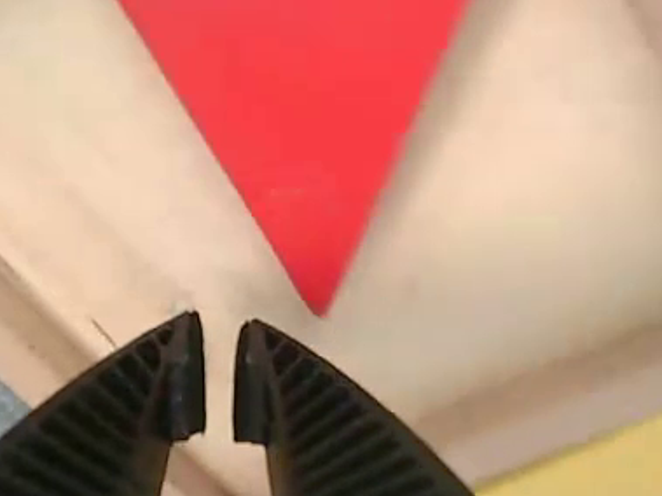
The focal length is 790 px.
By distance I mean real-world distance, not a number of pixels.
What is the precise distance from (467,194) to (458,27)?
0.095 feet

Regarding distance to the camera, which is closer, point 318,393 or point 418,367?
point 318,393

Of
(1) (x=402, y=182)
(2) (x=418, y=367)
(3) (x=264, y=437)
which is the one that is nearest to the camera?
(3) (x=264, y=437)

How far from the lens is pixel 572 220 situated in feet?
0.46

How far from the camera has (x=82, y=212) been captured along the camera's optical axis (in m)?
0.14

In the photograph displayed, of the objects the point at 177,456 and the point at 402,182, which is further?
the point at 177,456

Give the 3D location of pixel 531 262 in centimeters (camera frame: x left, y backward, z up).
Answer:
(-3.5, -14.3, -0.2)

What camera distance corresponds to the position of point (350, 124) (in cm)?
12.3

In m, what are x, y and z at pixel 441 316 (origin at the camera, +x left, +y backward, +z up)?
(-0.020, -0.150, -0.013)

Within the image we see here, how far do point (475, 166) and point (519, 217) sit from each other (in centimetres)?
1.2

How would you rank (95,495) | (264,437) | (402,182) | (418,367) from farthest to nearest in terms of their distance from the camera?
1. (418,367)
2. (402,182)
3. (264,437)
4. (95,495)

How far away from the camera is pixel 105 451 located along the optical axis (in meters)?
0.10

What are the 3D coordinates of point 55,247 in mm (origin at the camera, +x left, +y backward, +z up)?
(50, -140, 0)

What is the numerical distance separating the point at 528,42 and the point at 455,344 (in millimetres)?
58

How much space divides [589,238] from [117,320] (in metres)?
0.09

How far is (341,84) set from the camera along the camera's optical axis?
11.9 centimetres

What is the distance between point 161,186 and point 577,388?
8.4cm

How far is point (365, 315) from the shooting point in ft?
0.49

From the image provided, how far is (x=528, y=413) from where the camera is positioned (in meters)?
0.15

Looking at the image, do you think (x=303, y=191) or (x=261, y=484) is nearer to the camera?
(x=303, y=191)

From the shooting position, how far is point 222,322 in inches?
5.90

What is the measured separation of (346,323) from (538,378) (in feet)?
0.12

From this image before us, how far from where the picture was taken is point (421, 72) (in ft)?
0.39
